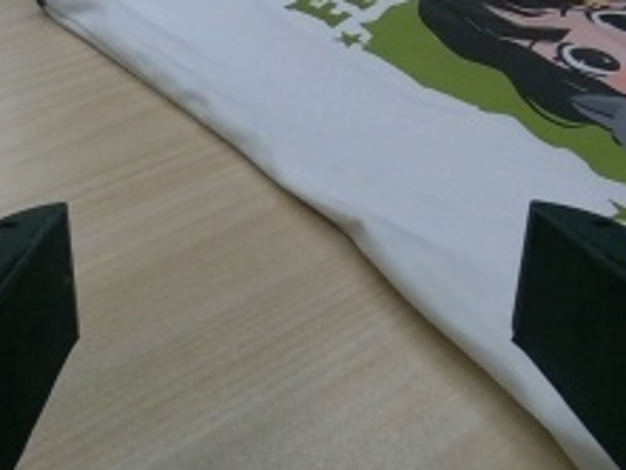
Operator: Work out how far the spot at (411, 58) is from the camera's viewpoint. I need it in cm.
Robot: About 24.5 cm
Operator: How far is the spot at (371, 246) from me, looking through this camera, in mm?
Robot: About 170 mm
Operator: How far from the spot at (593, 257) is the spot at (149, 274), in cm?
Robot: About 10.8 cm
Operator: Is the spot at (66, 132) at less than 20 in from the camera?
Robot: Yes
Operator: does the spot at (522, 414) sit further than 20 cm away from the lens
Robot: No
